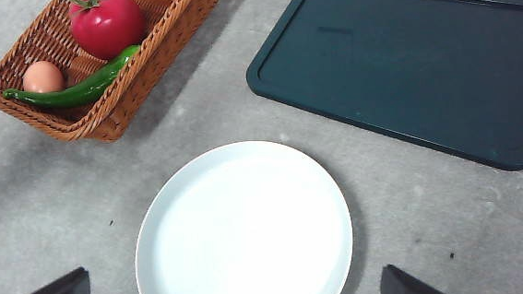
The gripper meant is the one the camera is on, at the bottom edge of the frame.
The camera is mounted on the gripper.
Q1. Based on this wrist cam shot, is the dark green tray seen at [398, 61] left of where the TCP is now?
A1. no

Q2. Based on this wrist cam shot, is the wicker basket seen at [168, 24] left of where the TCP is now?
A2. yes

Q3. Based on this wrist cam shot, is the green chili pepper left of where the TCP is now?
A3. yes

Q4. Based on this wrist cam shot, is the brown egg left of where the TCP is now?
A4. yes

Q5. Based on this wrist cam shot, is the red tomato left of where the TCP is now?
A5. yes

Q6. Would moving the gripper 30 inches in its pointing direction leave it still before the red tomato?
A6. no

Q7. Tool tip moves 4.6 inches along its heading. Still short of the plate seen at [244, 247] afterwards?
A7. yes

Q8. What's the approach-axis offset to the dark green tray from the fingertips? No need to be exact. Reply in plain English.
A8. Close to 11 inches.

